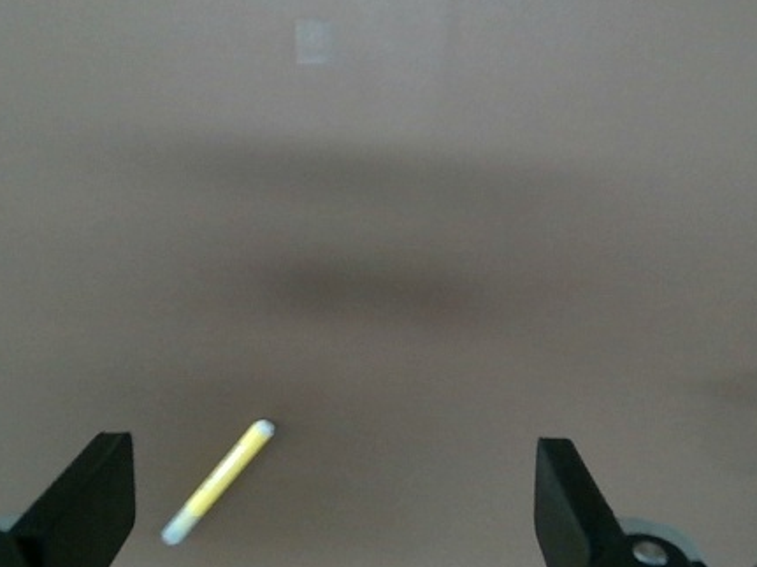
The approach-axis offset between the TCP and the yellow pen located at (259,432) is fourteen inches.
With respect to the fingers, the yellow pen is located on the left.
